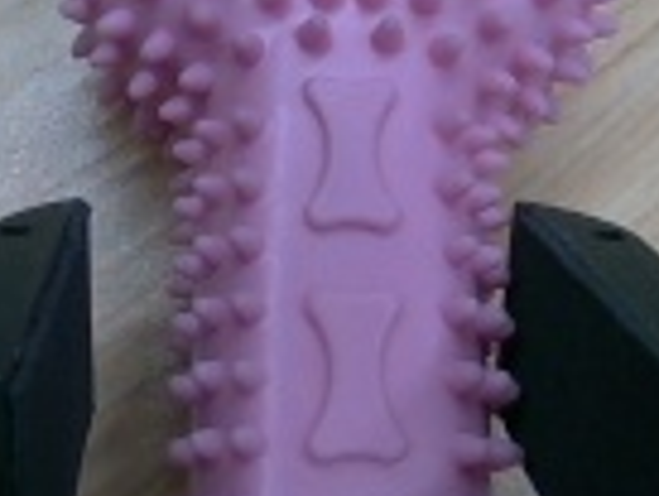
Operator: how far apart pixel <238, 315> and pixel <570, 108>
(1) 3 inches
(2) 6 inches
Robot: (1)
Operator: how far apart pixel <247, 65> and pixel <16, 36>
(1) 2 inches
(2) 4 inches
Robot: (1)
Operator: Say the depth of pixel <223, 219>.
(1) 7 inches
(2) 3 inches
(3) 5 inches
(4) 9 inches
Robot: (2)
